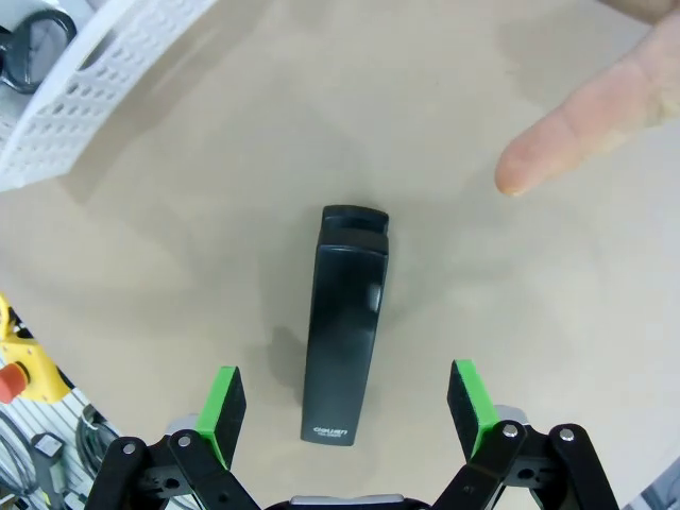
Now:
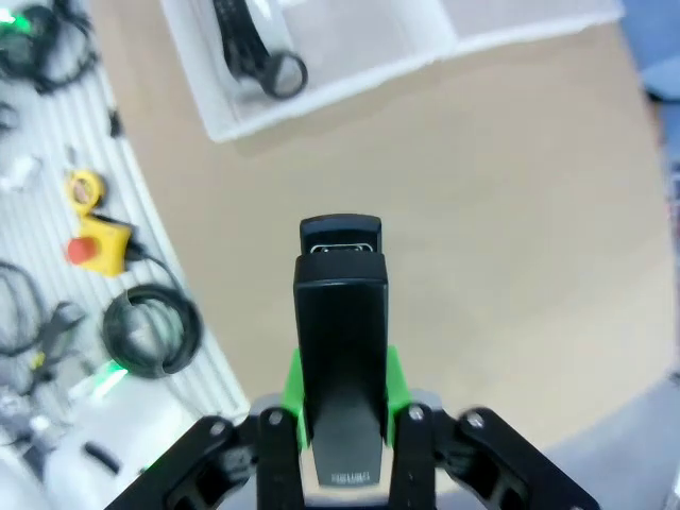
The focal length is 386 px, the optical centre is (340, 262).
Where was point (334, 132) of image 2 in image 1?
[185, 100]
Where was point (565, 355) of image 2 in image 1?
out of view
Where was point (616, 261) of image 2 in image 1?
out of view
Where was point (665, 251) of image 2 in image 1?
out of view
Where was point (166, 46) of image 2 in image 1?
out of view
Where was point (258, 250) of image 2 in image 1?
[153, 339]
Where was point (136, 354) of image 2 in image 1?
hidden
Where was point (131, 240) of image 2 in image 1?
hidden
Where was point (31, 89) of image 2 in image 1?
out of view
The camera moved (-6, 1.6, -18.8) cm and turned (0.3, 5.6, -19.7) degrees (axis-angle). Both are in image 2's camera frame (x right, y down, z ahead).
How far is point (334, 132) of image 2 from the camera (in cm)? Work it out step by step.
In image 1: (185, 100)
Lens distortion: too large to triangulate
Estimated depth ≈ 36.3 cm
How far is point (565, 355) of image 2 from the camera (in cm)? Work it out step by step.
In image 1: out of view, so can't triangulate
Estimated depth ≈ 41.7 cm
